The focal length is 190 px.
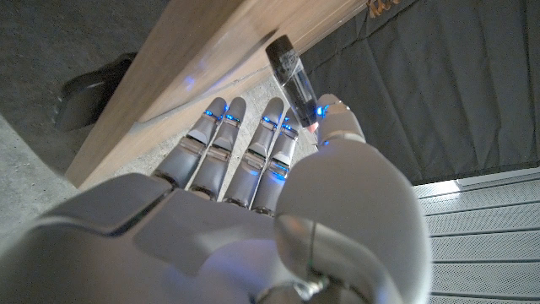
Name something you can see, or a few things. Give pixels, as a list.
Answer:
- lipstick [288,69]

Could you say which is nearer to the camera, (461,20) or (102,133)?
(102,133)

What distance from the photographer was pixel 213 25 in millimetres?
80

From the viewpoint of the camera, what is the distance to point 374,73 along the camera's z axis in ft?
2.54

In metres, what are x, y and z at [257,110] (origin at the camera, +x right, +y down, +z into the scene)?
(-0.032, -0.160, 0.697)

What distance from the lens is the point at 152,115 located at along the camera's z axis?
0.14 metres

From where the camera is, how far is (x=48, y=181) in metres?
0.24

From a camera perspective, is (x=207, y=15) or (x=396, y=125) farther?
(x=396, y=125)

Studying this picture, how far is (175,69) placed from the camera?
99mm

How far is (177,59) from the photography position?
0.313 feet

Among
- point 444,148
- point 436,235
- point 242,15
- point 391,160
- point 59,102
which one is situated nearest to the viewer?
point 242,15

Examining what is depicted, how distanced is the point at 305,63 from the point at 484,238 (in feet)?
5.25

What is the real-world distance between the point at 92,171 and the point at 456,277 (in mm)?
1817

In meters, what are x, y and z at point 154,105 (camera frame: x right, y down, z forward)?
(-0.072, -0.030, 0.121)

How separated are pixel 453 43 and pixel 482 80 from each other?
0.17 m

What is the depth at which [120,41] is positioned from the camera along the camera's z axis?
1.178 ft

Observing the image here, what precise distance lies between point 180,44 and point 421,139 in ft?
3.55

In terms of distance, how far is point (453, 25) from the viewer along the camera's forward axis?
62.0 cm
